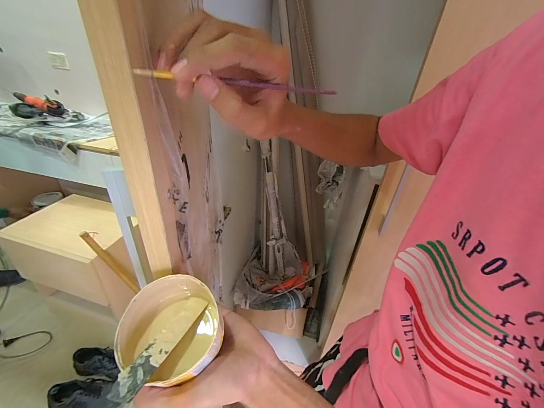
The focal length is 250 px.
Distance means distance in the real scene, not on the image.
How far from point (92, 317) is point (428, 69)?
1.620 m

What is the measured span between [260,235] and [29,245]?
3.382 feet

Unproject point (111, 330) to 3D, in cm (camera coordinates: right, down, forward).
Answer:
(-79.2, 62.5, 121.4)

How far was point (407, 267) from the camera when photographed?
32.0cm

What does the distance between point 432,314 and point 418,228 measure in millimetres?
97

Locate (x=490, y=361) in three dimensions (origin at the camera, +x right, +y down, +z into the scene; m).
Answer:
(0.192, 0.138, 0.216)

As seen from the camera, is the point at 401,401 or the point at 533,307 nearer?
the point at 533,307

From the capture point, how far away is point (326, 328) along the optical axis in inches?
44.35

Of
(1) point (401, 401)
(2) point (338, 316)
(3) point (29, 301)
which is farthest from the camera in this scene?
(3) point (29, 301)

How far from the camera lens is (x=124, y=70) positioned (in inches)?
6.08

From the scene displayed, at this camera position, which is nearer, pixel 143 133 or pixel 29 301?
pixel 143 133

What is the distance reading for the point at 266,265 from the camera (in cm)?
133.6

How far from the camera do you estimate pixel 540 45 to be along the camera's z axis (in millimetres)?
195

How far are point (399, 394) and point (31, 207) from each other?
7.490ft

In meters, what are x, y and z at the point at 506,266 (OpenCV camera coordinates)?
(0.199, 0.054, 0.209)

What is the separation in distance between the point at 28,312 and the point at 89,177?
0.771m

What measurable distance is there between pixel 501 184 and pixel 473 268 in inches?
3.14

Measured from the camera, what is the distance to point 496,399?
211 millimetres

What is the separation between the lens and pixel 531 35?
202 millimetres

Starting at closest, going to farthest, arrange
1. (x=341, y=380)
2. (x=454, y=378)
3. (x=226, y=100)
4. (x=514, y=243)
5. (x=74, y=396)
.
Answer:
(x=226, y=100), (x=514, y=243), (x=454, y=378), (x=341, y=380), (x=74, y=396)

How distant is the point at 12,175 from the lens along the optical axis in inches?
66.13

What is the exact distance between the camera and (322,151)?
35.6 centimetres

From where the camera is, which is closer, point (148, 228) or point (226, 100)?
point (226, 100)
